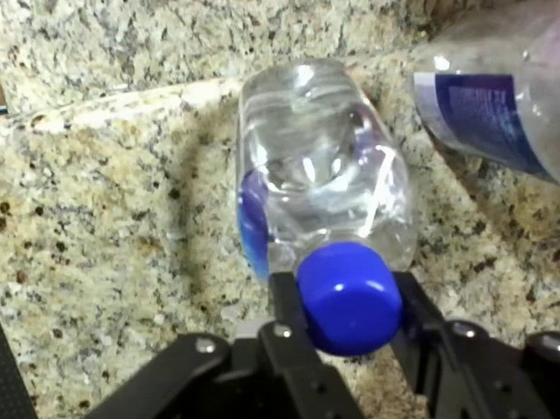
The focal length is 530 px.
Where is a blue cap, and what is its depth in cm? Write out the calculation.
Location: (348, 289)
Edges: (337, 242), (364, 354)
Span in pixels = sqrt((364 - 337)^2 + (354 - 242)^2) = 115 px
Physical span ≈ 3.5 cm
Depth = focal length * physical span / span in pixels = 530 * 3.5 / 115 = 16.1 cm
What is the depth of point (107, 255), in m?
0.333
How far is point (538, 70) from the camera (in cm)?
17.3
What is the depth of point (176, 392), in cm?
10.4
